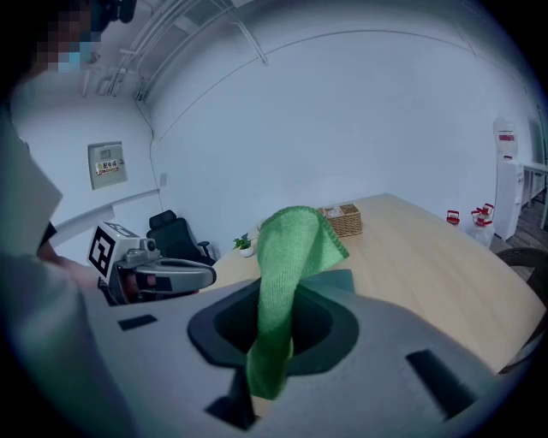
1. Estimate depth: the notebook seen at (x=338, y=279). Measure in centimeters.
28.2 cm
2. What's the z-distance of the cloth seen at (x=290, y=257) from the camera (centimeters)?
8.6 cm
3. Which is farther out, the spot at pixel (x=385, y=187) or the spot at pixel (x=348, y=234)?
the spot at pixel (x=385, y=187)
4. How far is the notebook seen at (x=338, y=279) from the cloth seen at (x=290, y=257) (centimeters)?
27.7 cm
